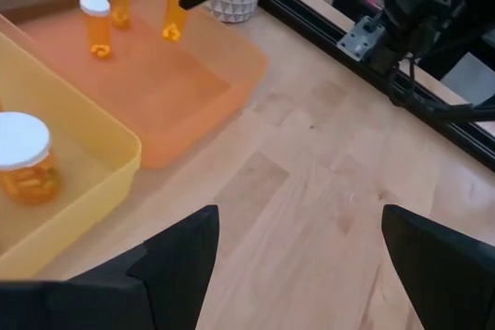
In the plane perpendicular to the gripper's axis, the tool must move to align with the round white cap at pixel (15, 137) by 186 mm left and 7 mm up.
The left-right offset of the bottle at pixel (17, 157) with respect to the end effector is 179 mm left.
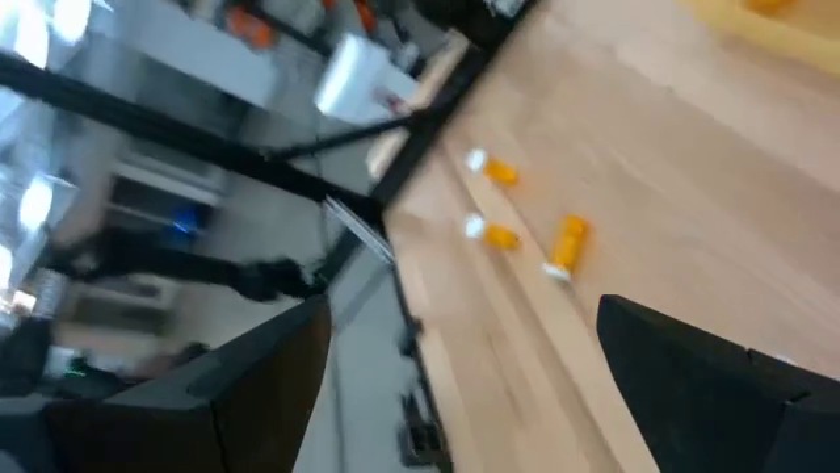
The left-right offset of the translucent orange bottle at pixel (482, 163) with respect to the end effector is 59 mm right.
